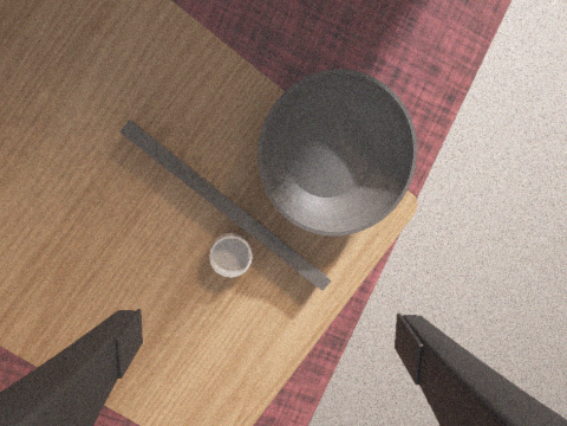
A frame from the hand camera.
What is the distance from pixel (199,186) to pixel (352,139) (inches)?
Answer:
5.2 inches.
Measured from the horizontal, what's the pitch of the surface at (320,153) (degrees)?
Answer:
0 degrees.
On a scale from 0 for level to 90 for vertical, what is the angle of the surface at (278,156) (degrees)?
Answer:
39 degrees.
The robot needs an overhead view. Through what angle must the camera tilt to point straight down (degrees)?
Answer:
14 degrees.
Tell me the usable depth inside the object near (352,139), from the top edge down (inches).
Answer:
1.1 inches.
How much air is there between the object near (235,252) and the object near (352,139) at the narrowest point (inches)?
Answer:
1.6 inches.
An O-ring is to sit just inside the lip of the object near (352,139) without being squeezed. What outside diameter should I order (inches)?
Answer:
4.7 inches.
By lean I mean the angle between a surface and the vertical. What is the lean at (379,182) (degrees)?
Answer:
47 degrees.
